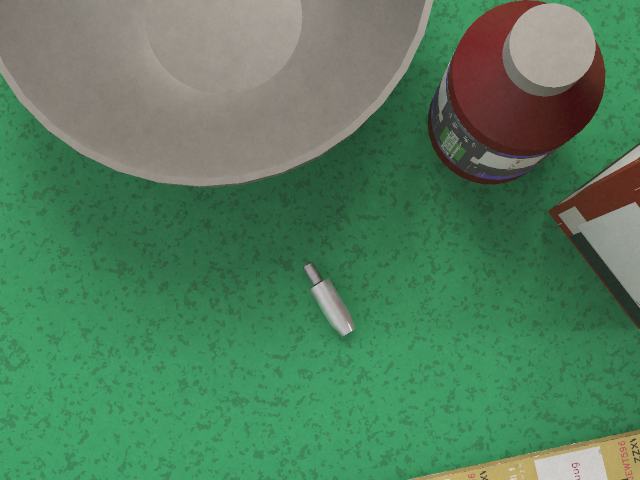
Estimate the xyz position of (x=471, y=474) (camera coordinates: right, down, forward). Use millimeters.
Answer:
(68, 106, 435)

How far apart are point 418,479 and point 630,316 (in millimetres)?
124

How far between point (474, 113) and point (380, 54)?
0.074m

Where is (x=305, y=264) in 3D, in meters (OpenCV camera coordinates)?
(-0.007, 0.011, 0.449)

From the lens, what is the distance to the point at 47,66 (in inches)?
16.61

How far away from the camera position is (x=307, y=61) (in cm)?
45.9

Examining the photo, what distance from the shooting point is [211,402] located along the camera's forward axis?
17.74 inches

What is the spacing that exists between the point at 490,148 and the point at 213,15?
159mm

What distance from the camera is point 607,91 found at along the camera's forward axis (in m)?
0.464

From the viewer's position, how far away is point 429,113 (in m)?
0.456

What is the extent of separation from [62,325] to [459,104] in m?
0.214

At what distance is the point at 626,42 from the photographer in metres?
0.466

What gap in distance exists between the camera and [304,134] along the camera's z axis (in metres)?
0.430

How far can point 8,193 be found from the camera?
460 millimetres

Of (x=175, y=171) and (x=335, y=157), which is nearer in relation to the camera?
(x=175, y=171)

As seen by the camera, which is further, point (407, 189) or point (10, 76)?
point (407, 189)

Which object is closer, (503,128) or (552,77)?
(552,77)
